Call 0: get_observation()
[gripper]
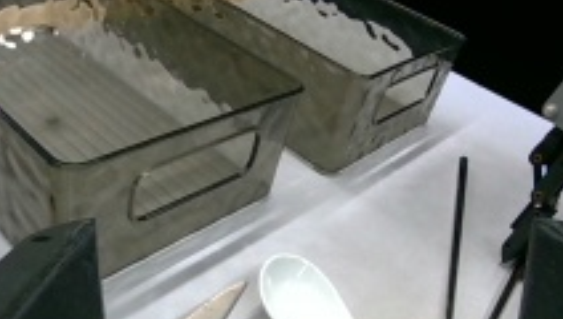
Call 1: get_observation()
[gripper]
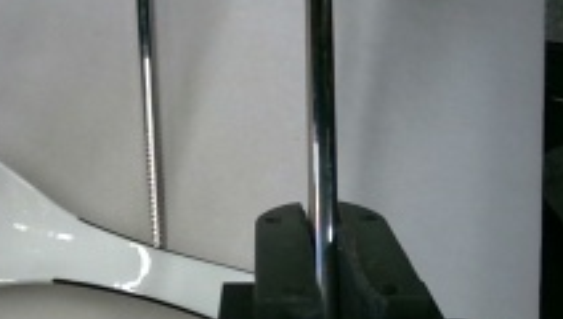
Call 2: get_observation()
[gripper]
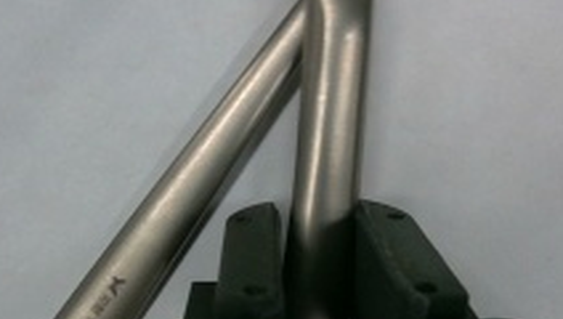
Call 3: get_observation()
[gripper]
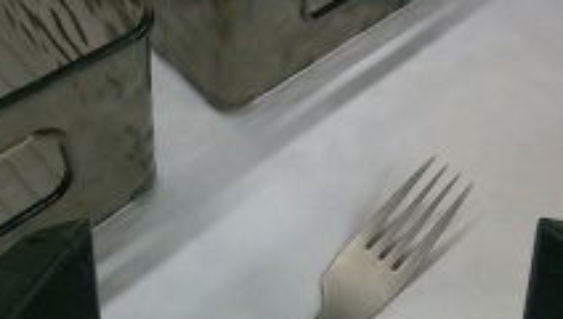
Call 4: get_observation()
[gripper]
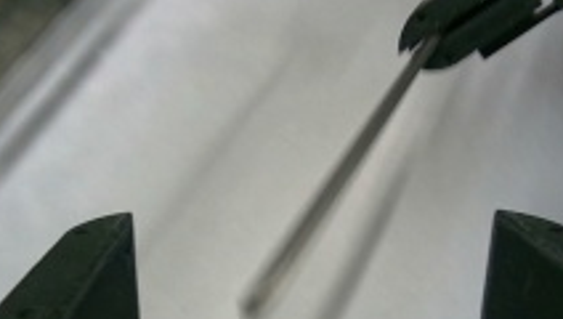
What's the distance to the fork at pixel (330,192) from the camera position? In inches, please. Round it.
9
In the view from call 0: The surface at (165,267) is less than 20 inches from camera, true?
yes
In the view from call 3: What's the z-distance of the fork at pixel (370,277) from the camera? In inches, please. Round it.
8
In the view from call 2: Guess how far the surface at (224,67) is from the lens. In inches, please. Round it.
4
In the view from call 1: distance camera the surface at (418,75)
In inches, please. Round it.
8
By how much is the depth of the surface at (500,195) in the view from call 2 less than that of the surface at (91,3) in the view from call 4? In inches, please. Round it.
5
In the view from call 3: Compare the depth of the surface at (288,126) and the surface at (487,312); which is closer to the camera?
surface at (487,312)
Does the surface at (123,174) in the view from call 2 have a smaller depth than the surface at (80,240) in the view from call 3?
no
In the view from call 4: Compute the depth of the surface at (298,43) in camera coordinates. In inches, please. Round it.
10
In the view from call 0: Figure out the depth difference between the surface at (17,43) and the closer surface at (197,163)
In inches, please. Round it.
3
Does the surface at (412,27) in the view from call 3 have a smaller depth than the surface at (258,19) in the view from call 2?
no
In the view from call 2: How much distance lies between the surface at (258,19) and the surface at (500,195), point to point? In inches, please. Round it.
2
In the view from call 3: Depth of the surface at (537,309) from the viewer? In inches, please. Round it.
4
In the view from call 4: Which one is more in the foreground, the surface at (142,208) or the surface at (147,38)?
surface at (142,208)
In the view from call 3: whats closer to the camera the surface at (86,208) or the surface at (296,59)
surface at (86,208)
